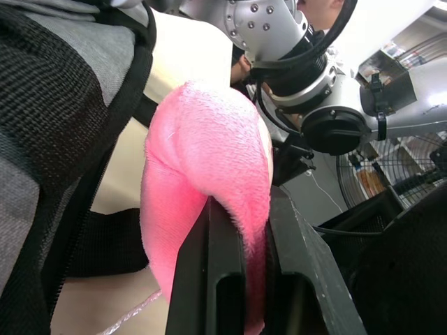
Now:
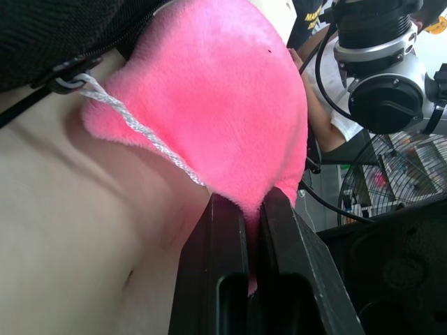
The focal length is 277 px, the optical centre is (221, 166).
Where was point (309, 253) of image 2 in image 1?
on the gripper
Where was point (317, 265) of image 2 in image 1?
on the gripper
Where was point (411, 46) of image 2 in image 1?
[338, 81]
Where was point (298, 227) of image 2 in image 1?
on the gripper
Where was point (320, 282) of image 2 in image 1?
on the gripper
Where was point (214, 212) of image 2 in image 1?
on the gripper
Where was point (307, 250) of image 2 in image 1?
on the gripper
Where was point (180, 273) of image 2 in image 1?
on the gripper
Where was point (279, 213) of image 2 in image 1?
on the gripper
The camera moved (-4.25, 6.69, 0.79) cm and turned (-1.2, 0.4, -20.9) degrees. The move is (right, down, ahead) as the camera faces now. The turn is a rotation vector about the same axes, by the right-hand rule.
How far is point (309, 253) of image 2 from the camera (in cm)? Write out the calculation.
Same point in image 1: it moves with the camera, so can't triangulate
Depth by eye ≈ 6.3 cm
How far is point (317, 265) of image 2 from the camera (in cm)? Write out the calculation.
Same point in image 1: it moves with the camera, so can't triangulate
Depth by eye ≈ 6.1 cm
